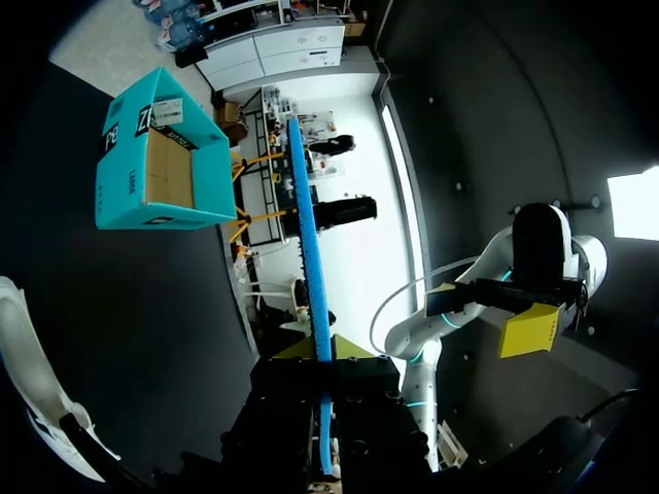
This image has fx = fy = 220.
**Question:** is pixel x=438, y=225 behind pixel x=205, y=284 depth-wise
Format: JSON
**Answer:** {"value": true}

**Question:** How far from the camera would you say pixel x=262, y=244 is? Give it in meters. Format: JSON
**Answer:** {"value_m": 3.09}

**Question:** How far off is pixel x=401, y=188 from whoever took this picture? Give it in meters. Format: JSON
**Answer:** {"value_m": 3.07}

